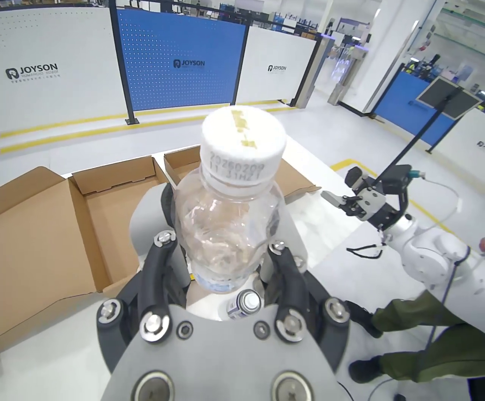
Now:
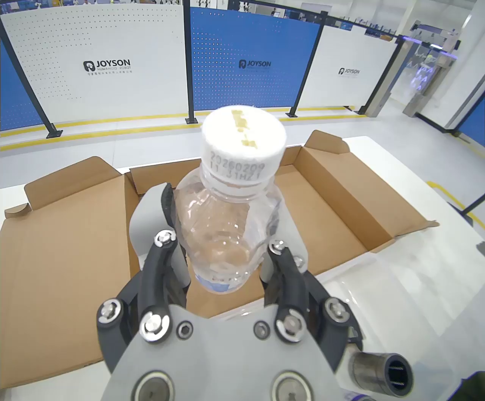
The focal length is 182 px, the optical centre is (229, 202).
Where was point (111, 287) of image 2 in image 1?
[71, 259]
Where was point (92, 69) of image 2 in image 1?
[16, 76]
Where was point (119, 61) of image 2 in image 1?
[45, 66]
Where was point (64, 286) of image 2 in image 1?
[33, 268]
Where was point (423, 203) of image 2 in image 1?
[315, 175]
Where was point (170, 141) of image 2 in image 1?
[111, 144]
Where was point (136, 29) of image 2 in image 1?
[62, 33]
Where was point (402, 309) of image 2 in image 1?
hidden
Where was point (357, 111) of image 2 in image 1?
[288, 104]
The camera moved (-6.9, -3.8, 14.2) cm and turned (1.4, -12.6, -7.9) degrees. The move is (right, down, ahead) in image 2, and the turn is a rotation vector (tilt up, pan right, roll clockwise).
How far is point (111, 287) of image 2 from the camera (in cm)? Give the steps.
In image 1: (71, 259)
Lens distortion: too large to triangulate
Estimated depth ≈ 24.4 cm
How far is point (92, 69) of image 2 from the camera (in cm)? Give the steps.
In image 1: (16, 76)
Lens distortion: too large to triangulate
Estimated depth ≈ 155.8 cm
